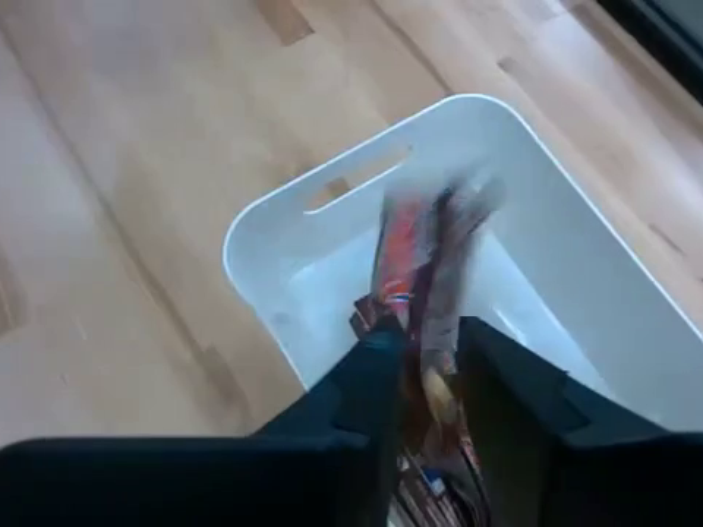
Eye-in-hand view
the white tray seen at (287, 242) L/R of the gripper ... left
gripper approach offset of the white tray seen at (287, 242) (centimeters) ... 11
